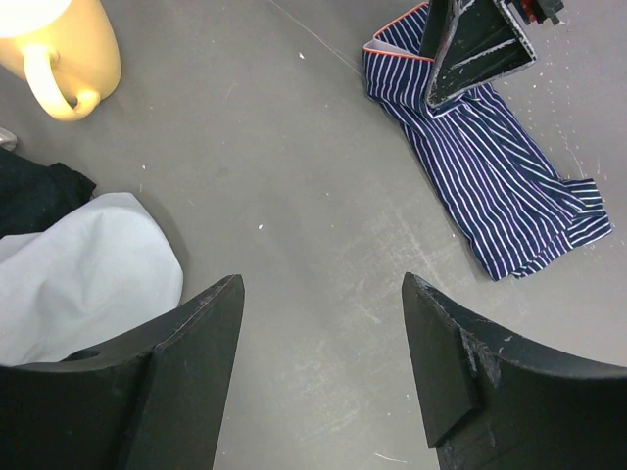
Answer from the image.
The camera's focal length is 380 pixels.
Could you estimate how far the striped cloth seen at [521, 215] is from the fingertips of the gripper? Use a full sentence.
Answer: The Euclidean distance from the gripper fingertips to the striped cloth is 25.0 centimeters.
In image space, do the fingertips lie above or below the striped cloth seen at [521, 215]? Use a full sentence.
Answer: In the image, the fingertips are below the striped cloth seen at [521, 215].
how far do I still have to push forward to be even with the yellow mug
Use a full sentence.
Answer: Along the gripper's pointing direction, the yellow mug lies ahead of the fingertips by 15.3 centimeters.
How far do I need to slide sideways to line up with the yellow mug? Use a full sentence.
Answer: Laterally, the yellow mug lies away from the gripper tips by 16.0 centimeters to the left.
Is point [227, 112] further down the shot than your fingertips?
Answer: No.
